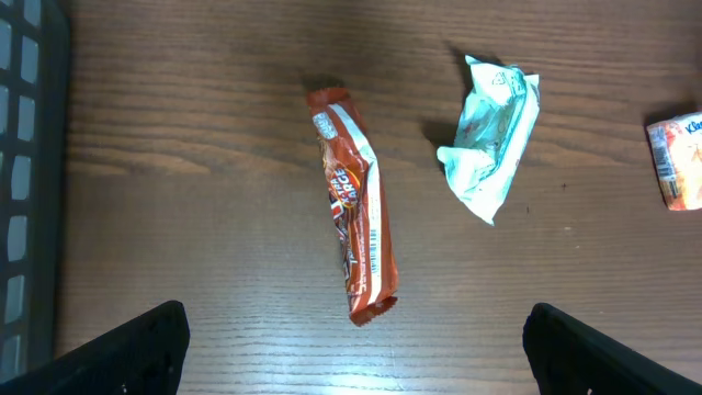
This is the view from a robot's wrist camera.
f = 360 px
fingers to the small orange packet @ x=676, y=133 how far
Answer in inches. Use a full sentence. Measured from the fingertips, the small orange packet @ x=676, y=133 is 13.5 inches away.
Looking down the gripper's axis, how far ahead of the tips is the brown snack bar @ x=352, y=171 in inches? Use a full sentence. The gripper's remaining advance to be level with the brown snack bar @ x=352, y=171 is 6.6 inches.
Please check if the fingers are aligned to the brown snack bar @ x=352, y=171 within 2 inches. Write 1 for yes and 0 for no. 1
